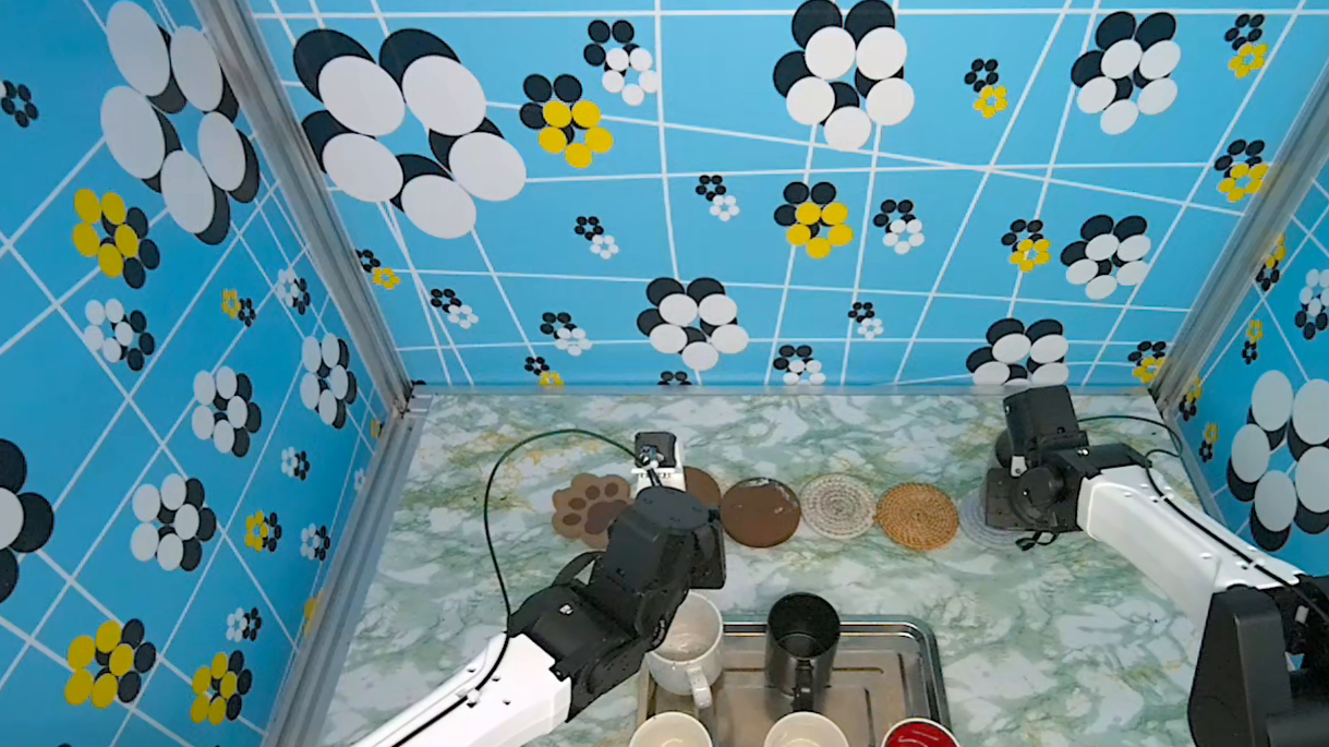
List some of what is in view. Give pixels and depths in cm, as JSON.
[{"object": "multicolour woven round coaster", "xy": [835, 507], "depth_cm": 108.5}, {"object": "black metal mug", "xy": [804, 629], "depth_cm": 91.8}, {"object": "rusty brown round coaster", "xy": [760, 510], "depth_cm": 108.9}, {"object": "tan rattan round coaster", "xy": [916, 516], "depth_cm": 108.0}, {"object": "white ceramic mug", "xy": [692, 648], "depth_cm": 94.9}]
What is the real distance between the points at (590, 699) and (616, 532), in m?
0.120
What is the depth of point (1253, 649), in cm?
49.0
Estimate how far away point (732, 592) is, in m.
1.020
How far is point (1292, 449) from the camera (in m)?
1.000
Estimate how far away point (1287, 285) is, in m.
1.011
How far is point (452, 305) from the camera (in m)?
1.152
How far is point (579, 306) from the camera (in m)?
1.161
